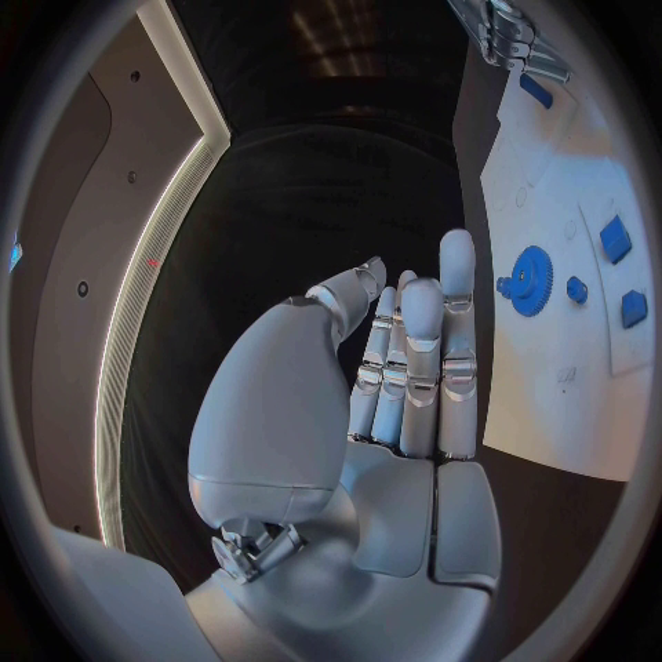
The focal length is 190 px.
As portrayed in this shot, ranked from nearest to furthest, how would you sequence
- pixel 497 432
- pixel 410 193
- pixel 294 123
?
pixel 497 432 < pixel 410 193 < pixel 294 123

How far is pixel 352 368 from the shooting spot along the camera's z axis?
2.007 feet

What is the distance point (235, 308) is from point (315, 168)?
67.5cm

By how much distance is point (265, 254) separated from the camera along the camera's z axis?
2.577 feet

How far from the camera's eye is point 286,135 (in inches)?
36.25

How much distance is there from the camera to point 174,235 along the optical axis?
3.019ft

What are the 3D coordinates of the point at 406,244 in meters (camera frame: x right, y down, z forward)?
(0.280, -0.273, 0.680)

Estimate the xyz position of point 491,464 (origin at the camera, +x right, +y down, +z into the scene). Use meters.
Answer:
(0.198, 0.133, 0.166)

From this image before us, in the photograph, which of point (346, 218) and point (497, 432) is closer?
point (497, 432)

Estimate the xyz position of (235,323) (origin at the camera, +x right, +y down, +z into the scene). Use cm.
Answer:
(-43.0, -3.0, 75.3)

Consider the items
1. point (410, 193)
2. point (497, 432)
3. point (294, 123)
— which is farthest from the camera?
point (294, 123)

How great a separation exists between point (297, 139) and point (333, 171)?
370 millimetres

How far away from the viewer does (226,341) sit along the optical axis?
74.7 cm

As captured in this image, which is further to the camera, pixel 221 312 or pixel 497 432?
pixel 221 312

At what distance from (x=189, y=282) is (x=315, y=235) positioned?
73.2cm

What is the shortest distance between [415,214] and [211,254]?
3.312 feet

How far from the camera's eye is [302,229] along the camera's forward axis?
774mm

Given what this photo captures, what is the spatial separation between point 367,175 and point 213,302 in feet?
2.871

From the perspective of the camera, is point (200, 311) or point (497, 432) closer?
point (497, 432)

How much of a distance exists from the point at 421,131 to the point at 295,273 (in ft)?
3.086

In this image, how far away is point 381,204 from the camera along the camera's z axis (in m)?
0.727

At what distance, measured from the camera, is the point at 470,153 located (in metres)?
0.307

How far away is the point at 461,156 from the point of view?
362 mm
